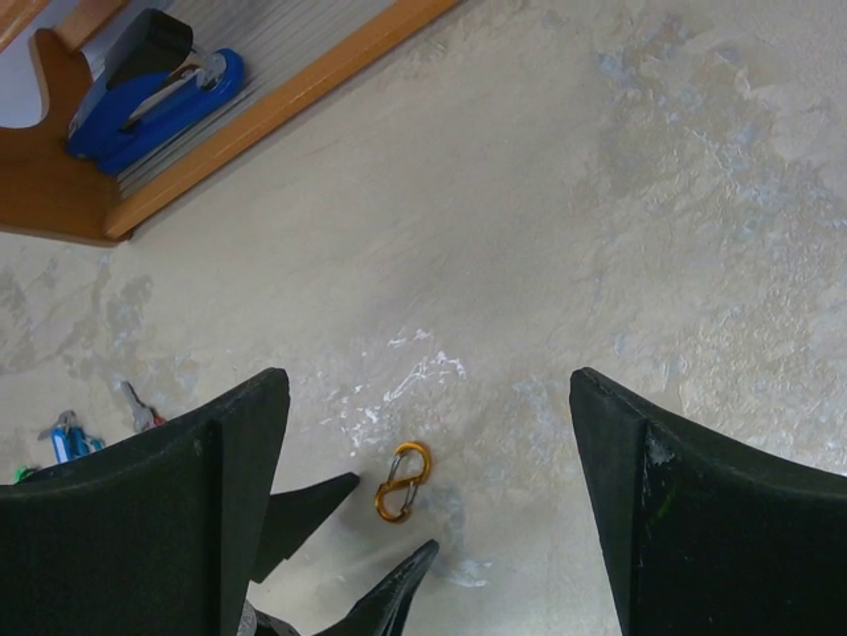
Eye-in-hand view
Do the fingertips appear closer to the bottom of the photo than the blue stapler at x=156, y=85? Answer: yes
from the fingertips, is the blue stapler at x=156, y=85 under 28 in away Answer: yes
